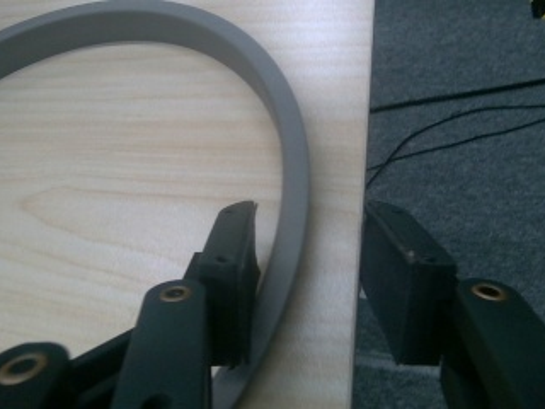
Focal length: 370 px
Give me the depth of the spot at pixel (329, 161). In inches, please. Maybe 4.9 in.
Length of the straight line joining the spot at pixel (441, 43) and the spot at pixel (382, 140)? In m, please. That's roughly 0.358 m.
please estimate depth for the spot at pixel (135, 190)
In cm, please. The spot at pixel (135, 190) sits about 13.7 cm away.
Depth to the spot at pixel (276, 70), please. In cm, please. That's 13.2 cm.
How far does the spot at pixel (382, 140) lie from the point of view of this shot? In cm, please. That's 89.4 cm.
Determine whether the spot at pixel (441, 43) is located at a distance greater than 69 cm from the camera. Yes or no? Yes
